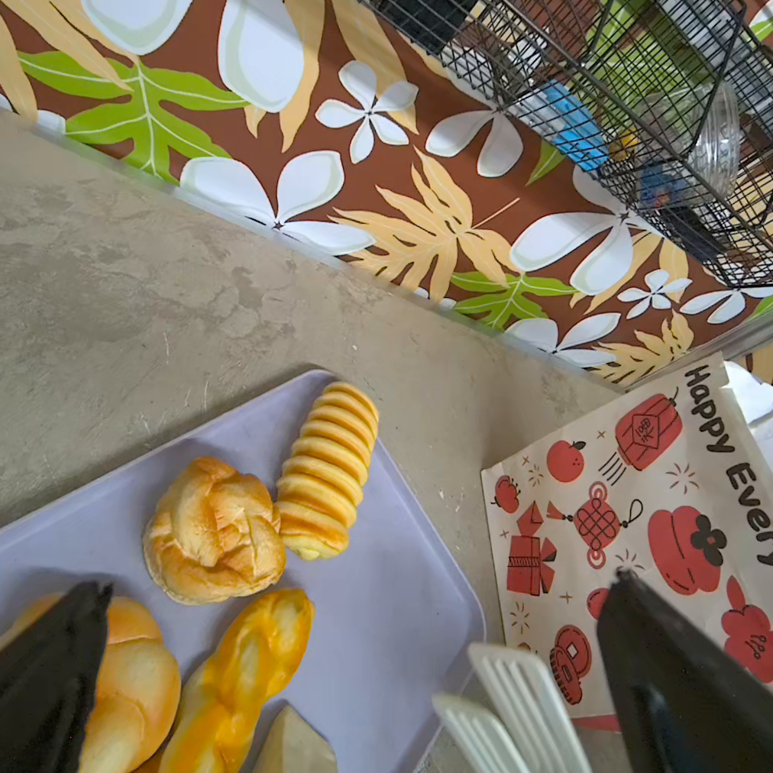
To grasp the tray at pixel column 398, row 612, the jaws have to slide right.
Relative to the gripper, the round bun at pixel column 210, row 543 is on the left.
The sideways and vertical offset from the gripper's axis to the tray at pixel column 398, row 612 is 2.6 cm to the right and 29.6 cm down.
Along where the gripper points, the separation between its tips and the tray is 20.8 cm.
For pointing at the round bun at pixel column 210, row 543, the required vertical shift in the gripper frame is down.
